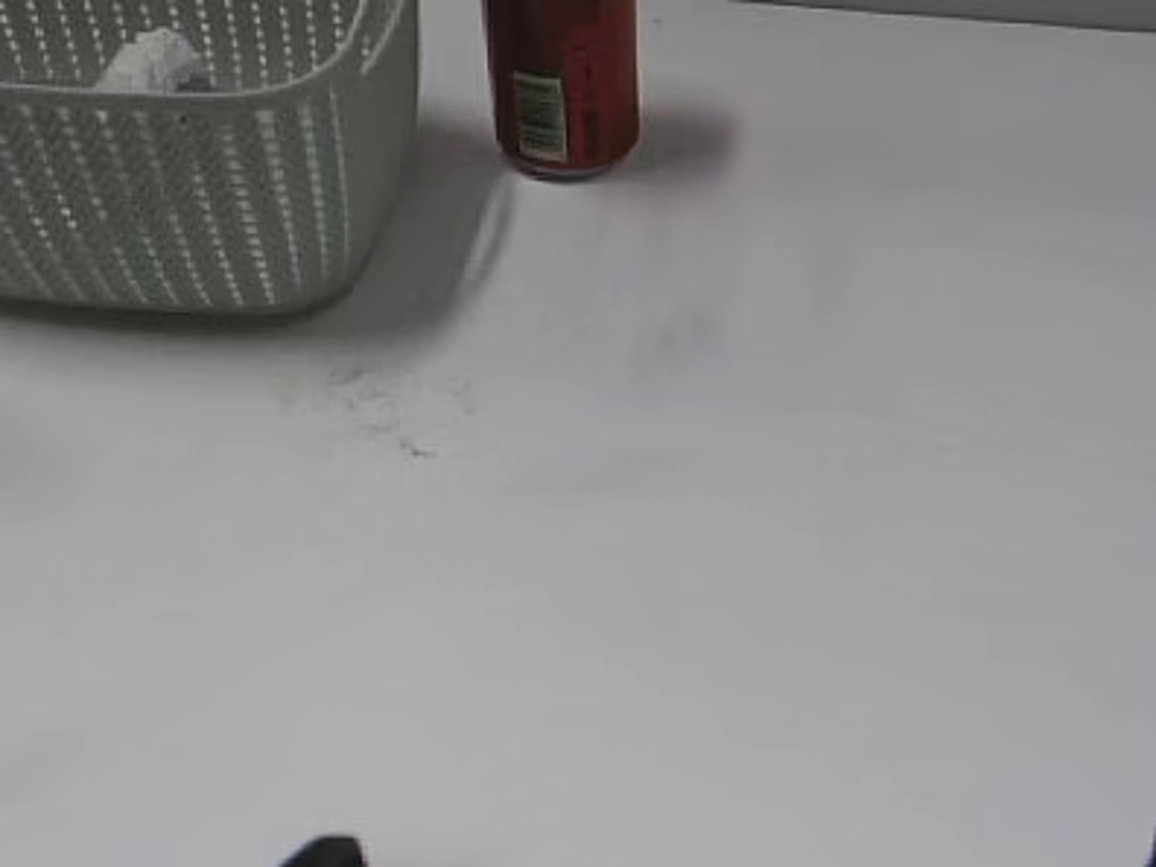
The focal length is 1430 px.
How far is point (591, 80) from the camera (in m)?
0.518
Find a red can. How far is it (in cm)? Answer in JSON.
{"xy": [559, 74], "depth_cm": 51.2}
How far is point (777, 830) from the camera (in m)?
0.366
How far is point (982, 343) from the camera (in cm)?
49.4
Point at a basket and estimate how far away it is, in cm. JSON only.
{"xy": [132, 176], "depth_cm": 42.7}
